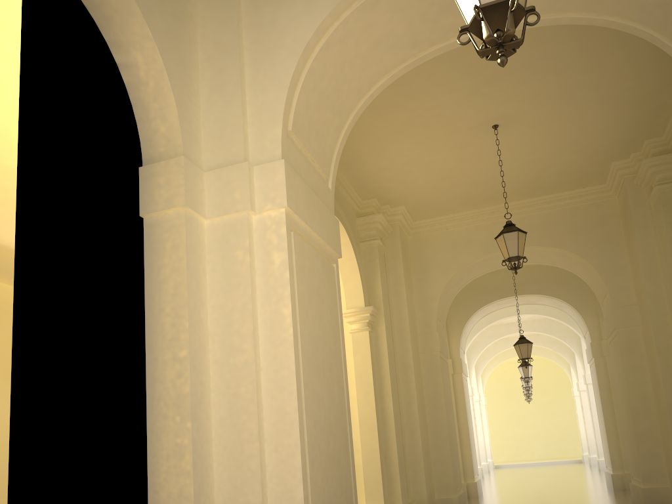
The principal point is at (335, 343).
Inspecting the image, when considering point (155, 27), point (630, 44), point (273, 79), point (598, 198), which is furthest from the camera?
point (598, 198)

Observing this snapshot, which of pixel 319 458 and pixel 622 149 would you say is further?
pixel 622 149

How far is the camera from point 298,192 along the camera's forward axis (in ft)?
16.6

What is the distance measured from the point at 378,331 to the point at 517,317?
46.3 feet

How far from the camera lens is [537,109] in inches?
357

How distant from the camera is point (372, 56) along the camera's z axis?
225 inches

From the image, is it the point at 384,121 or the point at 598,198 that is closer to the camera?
the point at 384,121

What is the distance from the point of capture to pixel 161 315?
4.54 meters

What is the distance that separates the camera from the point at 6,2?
6346 millimetres

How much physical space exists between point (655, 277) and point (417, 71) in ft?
19.9

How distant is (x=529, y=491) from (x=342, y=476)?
13273 millimetres

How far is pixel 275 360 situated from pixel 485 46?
8.74ft

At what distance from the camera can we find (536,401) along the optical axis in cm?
3704

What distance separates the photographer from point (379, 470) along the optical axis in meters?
10.6

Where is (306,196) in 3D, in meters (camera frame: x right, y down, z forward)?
(-0.27, -1.34, 5.25)

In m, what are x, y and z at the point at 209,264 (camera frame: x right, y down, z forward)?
(-1.07, -0.67, 4.83)

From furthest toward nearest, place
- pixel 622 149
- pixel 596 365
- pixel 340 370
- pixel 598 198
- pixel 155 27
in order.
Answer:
pixel 596 365, pixel 598 198, pixel 622 149, pixel 340 370, pixel 155 27

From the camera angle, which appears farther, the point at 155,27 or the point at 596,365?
the point at 596,365

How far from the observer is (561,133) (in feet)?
32.2

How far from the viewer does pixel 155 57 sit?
15.1 ft

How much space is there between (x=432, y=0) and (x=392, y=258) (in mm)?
7153

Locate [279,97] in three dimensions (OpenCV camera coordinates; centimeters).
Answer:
(-49, -213, 497)

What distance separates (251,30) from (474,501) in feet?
42.5
